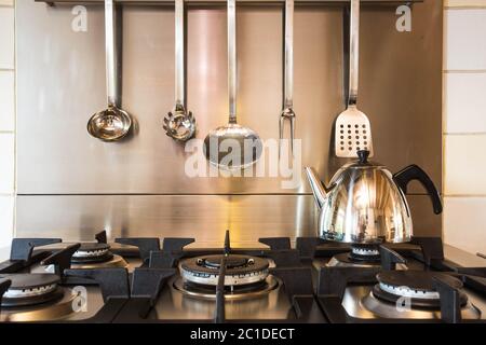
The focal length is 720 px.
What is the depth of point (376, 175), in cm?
117.3
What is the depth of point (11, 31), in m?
1.417
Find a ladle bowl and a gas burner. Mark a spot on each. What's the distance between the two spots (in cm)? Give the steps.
Ladle bowl: at (109, 124), depth ≈ 140.7 cm
Gas burner: at (228, 289), depth ≈ 107.8 cm
Gap across the image ≈ 36.1 cm
Depth gap = 140.7 - 107.8 = 32.9 cm
Straight-line distance = √(gap across the image² + depth gap²) = √(36.1² + 32.9²) = 48.8 cm
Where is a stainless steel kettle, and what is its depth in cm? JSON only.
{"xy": [368, 202], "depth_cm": 115.9}
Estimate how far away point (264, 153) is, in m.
1.425
